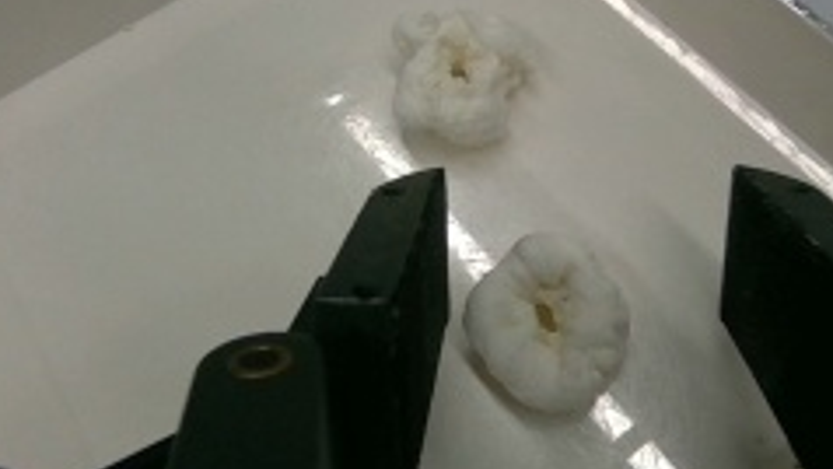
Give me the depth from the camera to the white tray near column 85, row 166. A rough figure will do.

13 centimetres

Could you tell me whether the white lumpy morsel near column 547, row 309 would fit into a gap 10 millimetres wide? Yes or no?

No

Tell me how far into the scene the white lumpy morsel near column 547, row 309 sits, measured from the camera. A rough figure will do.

11 centimetres

